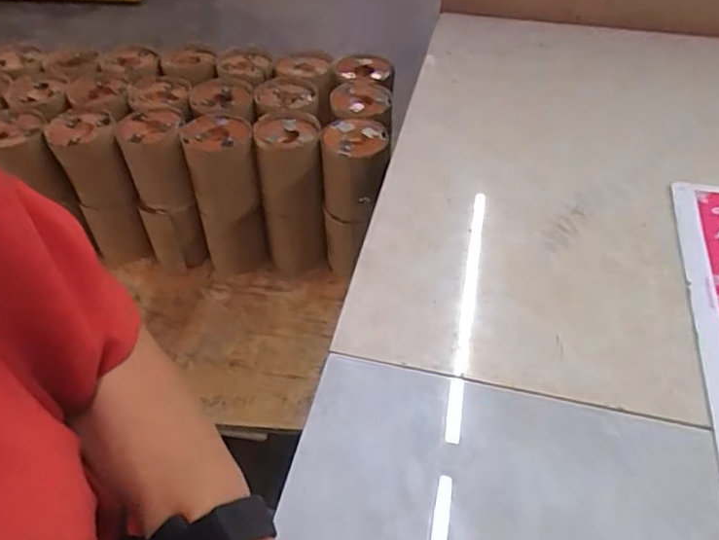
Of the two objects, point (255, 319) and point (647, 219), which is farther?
point (255, 319)

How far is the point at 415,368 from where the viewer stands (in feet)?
1.413

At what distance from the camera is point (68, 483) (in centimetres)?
24.7

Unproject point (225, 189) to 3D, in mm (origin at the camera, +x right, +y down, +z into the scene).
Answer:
(-168, -101, 721)

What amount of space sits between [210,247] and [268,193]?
0.439 ft

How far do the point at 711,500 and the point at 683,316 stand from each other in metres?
0.152

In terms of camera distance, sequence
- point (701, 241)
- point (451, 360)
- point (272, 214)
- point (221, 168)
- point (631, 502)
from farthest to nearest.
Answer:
1. point (272, 214)
2. point (221, 168)
3. point (701, 241)
4. point (451, 360)
5. point (631, 502)

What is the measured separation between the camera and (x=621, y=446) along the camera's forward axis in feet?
1.284

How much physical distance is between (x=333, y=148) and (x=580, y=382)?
411mm

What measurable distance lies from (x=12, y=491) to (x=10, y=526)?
0.042 ft

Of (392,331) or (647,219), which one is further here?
(647,219)

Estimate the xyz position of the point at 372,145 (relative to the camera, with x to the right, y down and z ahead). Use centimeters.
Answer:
(1.6, -15.3, 71.2)

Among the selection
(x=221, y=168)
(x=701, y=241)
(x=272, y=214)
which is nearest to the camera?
(x=701, y=241)

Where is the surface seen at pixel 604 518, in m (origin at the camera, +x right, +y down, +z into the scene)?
(0.149, 0.151, 0.357)

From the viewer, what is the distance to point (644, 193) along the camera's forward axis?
0.569 meters

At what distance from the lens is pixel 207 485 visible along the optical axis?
29.7cm

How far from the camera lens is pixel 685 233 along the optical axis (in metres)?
0.531

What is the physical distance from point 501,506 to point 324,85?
0.621 m

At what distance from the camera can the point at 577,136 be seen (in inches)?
24.88

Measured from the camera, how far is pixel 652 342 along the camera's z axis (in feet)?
1.474

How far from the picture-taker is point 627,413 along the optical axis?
0.408 m

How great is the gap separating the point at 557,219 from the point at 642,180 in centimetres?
11.4
